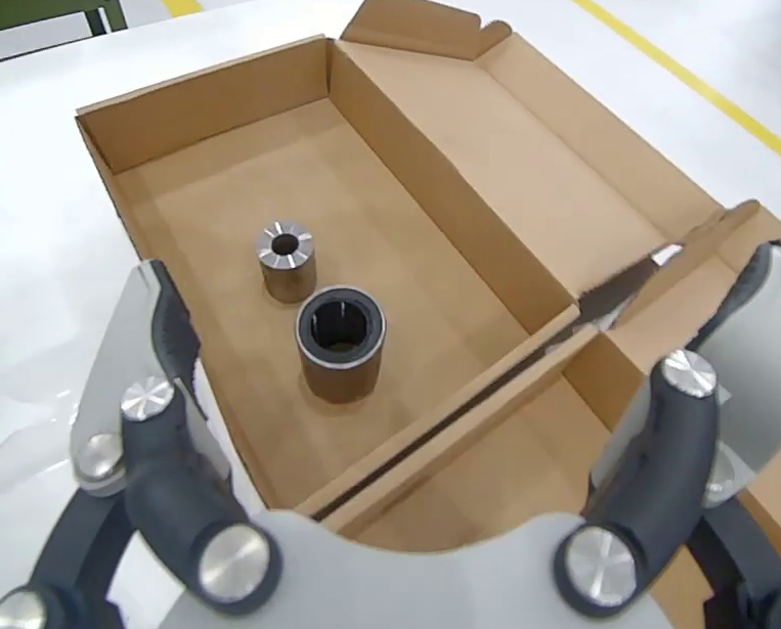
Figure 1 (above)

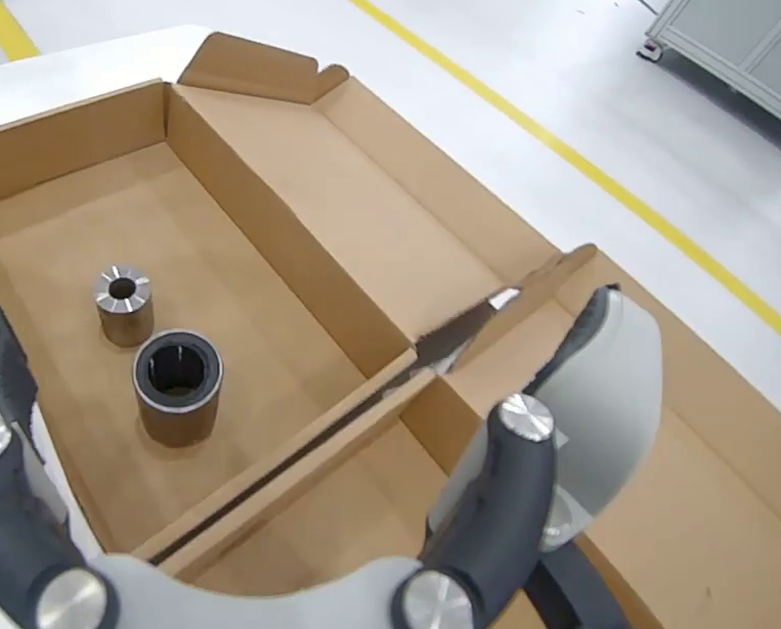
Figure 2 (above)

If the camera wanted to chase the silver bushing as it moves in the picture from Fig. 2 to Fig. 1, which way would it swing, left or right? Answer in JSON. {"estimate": "right"}
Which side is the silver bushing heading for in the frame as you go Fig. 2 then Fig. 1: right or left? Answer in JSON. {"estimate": "right"}
